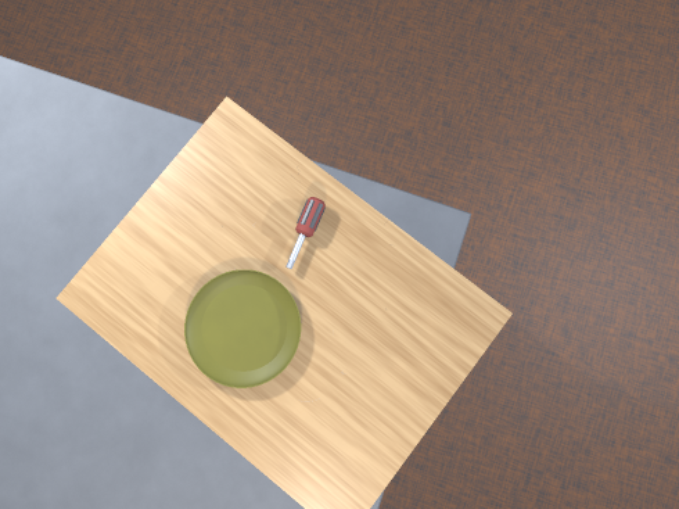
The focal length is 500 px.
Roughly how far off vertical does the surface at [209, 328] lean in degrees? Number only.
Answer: 90
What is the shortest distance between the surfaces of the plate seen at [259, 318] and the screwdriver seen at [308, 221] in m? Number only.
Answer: 0.02
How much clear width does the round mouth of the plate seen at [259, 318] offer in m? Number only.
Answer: 0.13
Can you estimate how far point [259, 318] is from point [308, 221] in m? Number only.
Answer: 0.13
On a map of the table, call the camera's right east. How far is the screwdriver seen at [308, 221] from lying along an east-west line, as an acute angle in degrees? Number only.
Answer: 68
